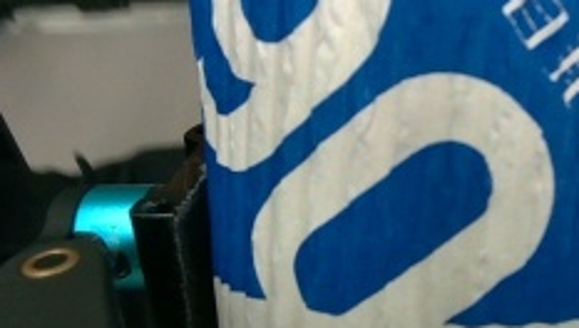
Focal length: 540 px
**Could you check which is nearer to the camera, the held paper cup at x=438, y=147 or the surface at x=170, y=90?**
The held paper cup at x=438, y=147

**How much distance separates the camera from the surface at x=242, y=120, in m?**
0.071 m

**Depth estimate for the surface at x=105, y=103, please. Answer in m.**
1.340 m

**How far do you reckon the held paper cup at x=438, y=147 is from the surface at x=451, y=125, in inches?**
0.1 in

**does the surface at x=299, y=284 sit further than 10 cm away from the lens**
No

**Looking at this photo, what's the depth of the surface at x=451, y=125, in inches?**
2.3 in

